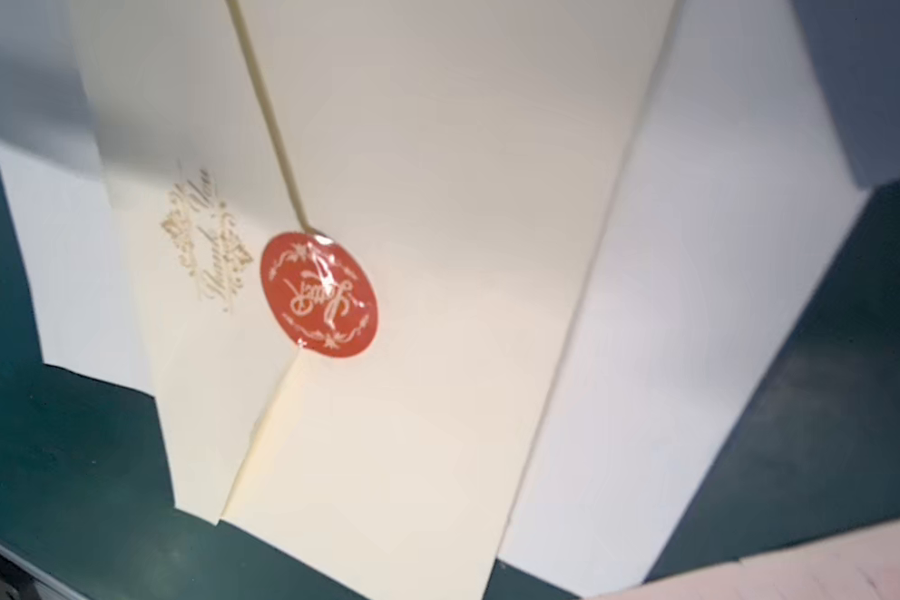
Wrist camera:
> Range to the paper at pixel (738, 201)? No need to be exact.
Roughly 9 centimeters.
